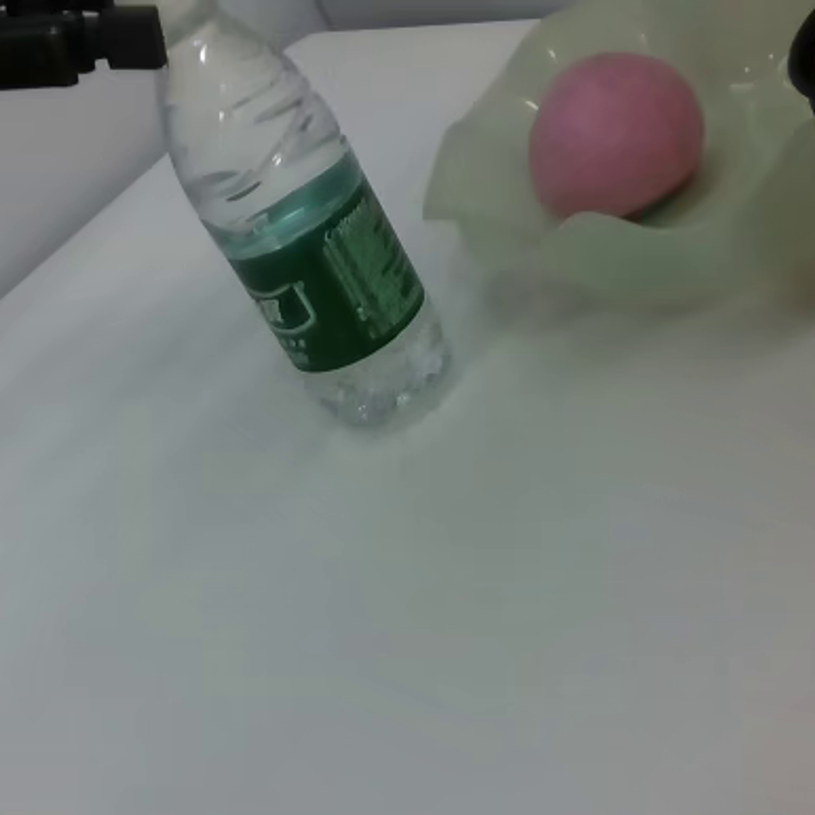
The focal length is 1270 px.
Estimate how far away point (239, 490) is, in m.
0.529
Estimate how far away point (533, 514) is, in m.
0.419
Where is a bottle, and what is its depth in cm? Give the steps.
Pixel: (264, 163)
Edges: (218, 243), (359, 166)
Span in the image = √((359 - 218)² + (243 - 166)²) = 161 px
Real span ≈ 5.6 cm
Distance from the camera = focal length × real span / span in the image = 1270 × 5.6 / 161 = 44.2 cm
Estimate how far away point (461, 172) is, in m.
0.505
